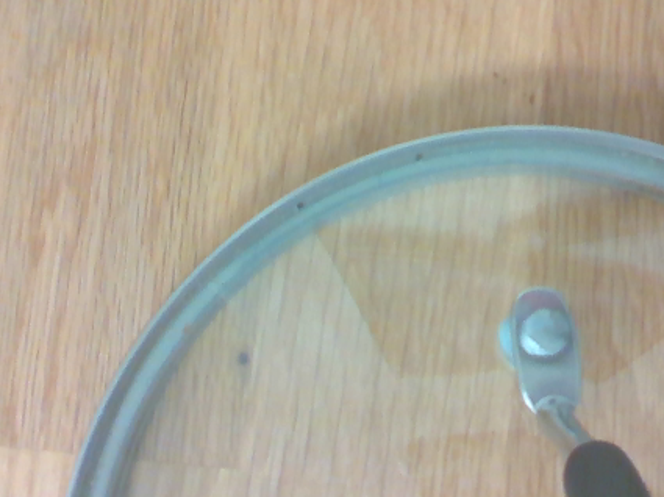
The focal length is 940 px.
How far away from the viewer does point (100,269) sit (millimeters)? Leave out the unit.
=> 185
Could you estimate how far point (471,42) is from the camera (millimeters)? Leave out the unit.
=> 185
Estimate the camera's range to the lid at (494,383). Give it in millimeters. Leave out the unit.
=> 179
What's the camera depth reading for point (27,454) (millimeters)? Leave out the unit.
=> 184
